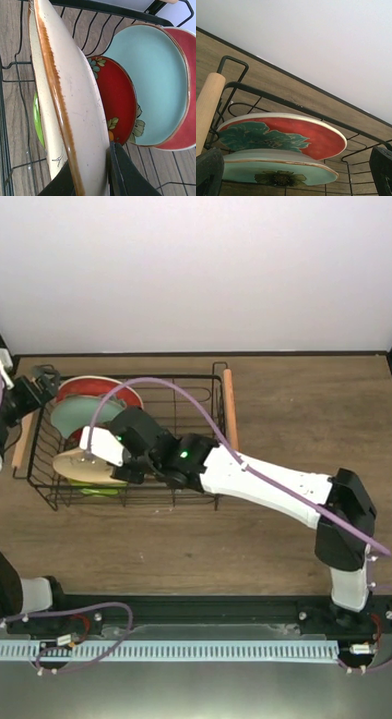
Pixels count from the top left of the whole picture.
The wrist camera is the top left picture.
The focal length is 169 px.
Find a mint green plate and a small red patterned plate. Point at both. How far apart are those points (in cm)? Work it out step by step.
Mint green plate: at (152, 71), depth ~ 25.8 cm
Small red patterned plate: at (118, 97), depth ~ 25.3 cm
Offset across the image ~ 6.6 cm
Depth offset = 25.8 - 25.3 = 0.5 cm
Distance = sqrt(offset across the image**2 + depth offset**2) = sqrt(6.6**2 + 0.5**2) = 6.6 cm
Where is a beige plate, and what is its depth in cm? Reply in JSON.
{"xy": [75, 101], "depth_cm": 6.8}
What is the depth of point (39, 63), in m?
0.12
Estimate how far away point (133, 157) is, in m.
0.36
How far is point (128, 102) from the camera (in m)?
0.24
